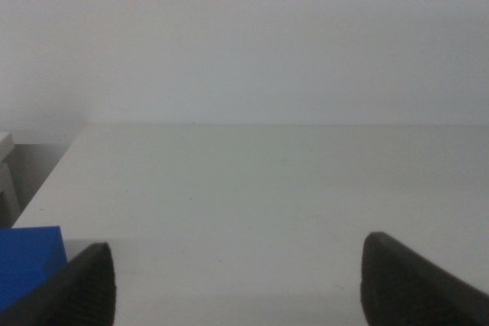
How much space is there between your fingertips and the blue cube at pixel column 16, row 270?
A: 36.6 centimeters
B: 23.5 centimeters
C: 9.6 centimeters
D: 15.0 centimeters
B
